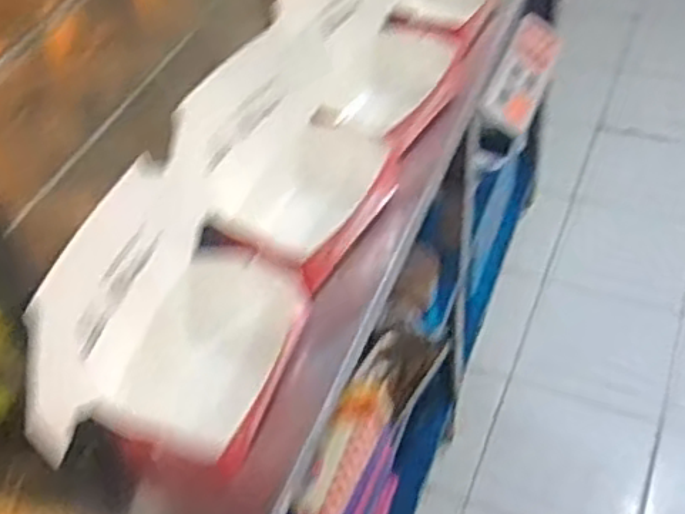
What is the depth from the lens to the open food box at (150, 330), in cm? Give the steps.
Opposite edges: (173, 163), (173, 452)
Physical size across the view ~ 24.1 cm
Apparent size = 452 - 163 = 289 px
Focal length ~ 800 px
Distance = focal length * physical size / apparent size = 800 * 24.1 / 289 = 66.7 cm
